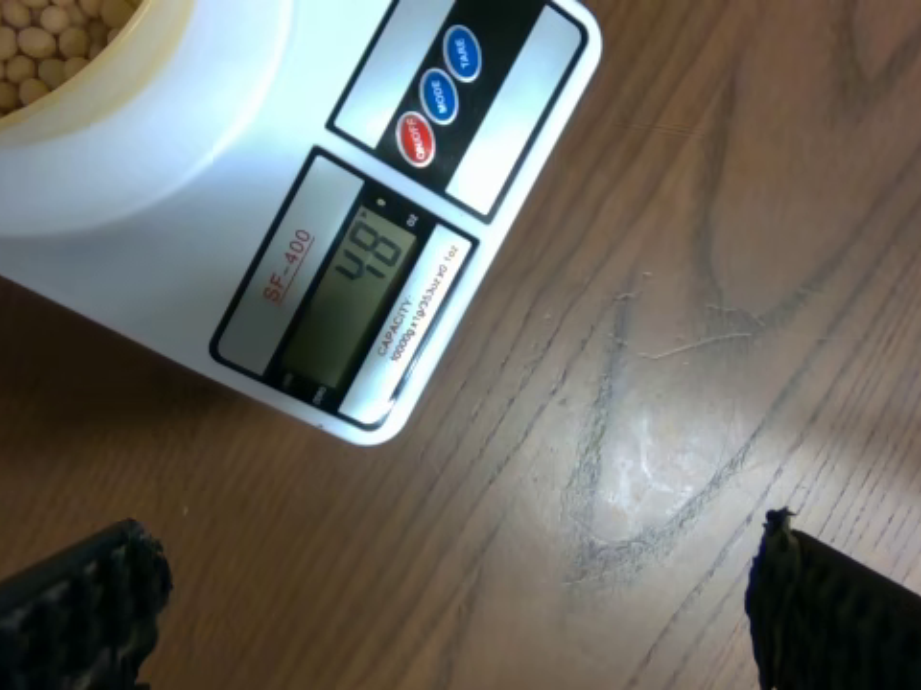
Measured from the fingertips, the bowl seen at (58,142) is 117mm away.
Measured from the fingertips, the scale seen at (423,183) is 123mm away.
